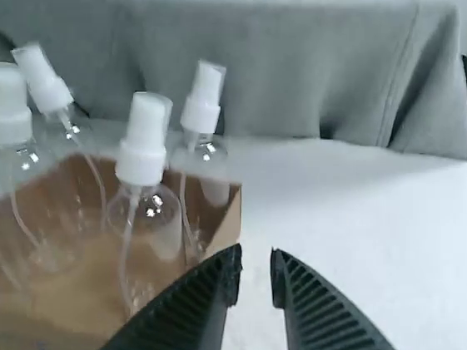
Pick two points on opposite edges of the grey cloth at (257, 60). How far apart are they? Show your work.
Physical size ≈ 41.2 cm
Endpoints: (7, 34), (464, 82)
Apparent size = √((464 − 7)² + (82 − 34)²) = 460 px
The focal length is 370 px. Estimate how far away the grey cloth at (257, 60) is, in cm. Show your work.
Depth = focal length × physical size / apparent size = 370 × 41.2 / 460 = 33.1 cm
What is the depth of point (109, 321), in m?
0.244
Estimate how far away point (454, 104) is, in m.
0.360
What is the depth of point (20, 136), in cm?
21.4
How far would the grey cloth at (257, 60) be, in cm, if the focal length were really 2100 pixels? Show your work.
Depth = focal length × physical size / apparent size = 2100 × 41.2 / 460 = 188.1 cm
